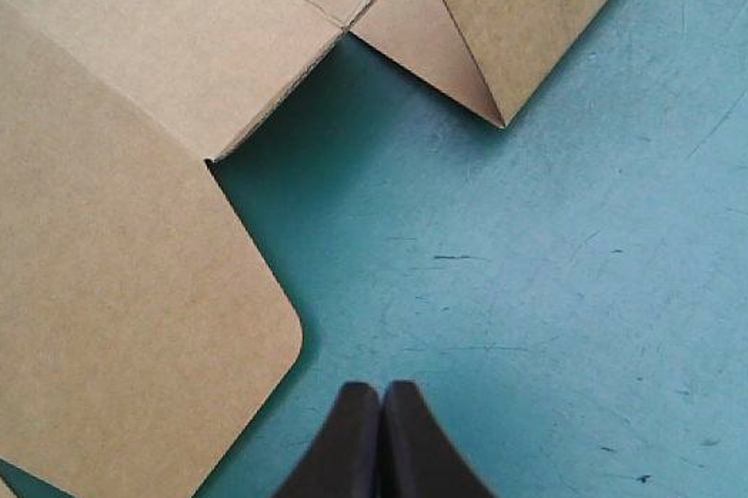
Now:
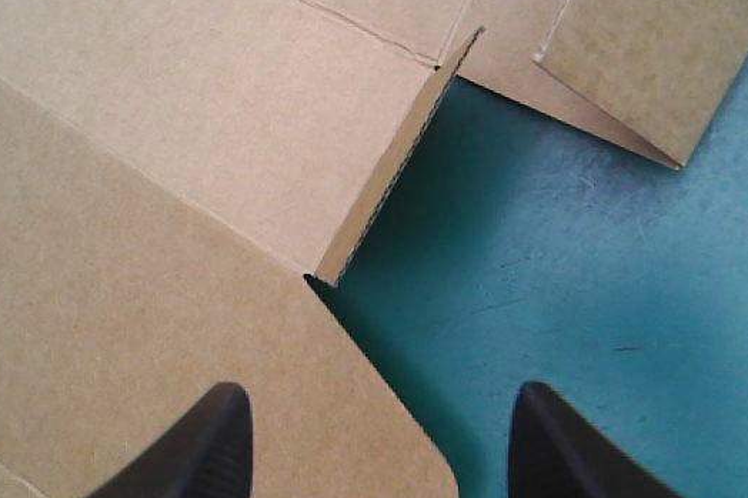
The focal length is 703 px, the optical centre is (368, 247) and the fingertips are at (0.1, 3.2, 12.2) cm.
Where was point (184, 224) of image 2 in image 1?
[101, 103]
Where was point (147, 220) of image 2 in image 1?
[64, 93]
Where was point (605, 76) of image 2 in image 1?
[474, 19]
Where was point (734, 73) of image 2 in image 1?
[548, 69]
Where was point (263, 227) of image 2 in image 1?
[175, 116]
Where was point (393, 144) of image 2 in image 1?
[298, 74]
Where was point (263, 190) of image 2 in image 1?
[181, 88]
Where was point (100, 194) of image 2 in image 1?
[21, 64]
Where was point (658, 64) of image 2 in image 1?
[505, 31]
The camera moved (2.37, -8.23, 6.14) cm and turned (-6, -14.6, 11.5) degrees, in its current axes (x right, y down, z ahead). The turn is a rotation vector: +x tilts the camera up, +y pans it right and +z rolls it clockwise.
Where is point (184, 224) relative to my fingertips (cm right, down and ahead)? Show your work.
Same point in image 1: (101, 103)
Lens distortion: small
Corrected for the turn = (101, 103) rotated by (6, 14.6, -11.5) degrees = (258, 74)
Parallax in y = 74 - 224 = -150 px
Pixels from centre = 74 - 247 = -173 px
Depth = (focal length · move down - pixels from centre · move ahead) / parallax = (703 · (-8.23) - (-173) · 6.14) / (-150) = (-5785.69 - (-1062.22)) / (-150) = -4723.47 / (-150) = 31.5 cm
Right of the camera = (x - centre x) · depth / focal length = (184 - 368) · 31.5 / 703 = -8.2 cm
Down from the camera = (y - centre y) · depth / focal length = (224 - 247) · 31.5 / 703 = -1.0 cm
Offset = (right, down, depth) - fingertips = (-8.2, -1.0, 31.5) - (0.1, 3.2, 12.2) = (-8.3, -4.2, 19.3) cm
Between the fingers? no
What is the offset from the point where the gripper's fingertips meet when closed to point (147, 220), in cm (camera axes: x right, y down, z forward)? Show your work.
Same point in image 1: (64, 93)
Lens distortion: small
Corrected for the turn = (64, 93) rotated by (6, 14.6, -11.5) degrees = (224, 73)
Parallax in y = 73 - 220 = -147 px
Pixels from centre = 73 - 247 = -174 px
Depth = (focal length · move down - pixels from centre · move ahead) / parallax = (703 · (-8.23) - (-174) · 6.14) / (-147) = (-5785.69 - (-1068.36)) / (-147) = -4717.33 / (-147) = 32.1 cm
Right of the camera = (x - centre x) · depth / focal length = (147 - 368) · 32.1 / 703 = -10.1 cm
Down from the camera = (y - centre y) · depth / focal length = (220 - 247) · 32.1 / 703 = -1.2 cm
Offset = (right, down, depth) - fingertips = (-10.1, -1.2, 32.1) - (0.1, 3.2, 12.2) = (-10.2, -4.4, 19.9) cm
Between the fingers? no
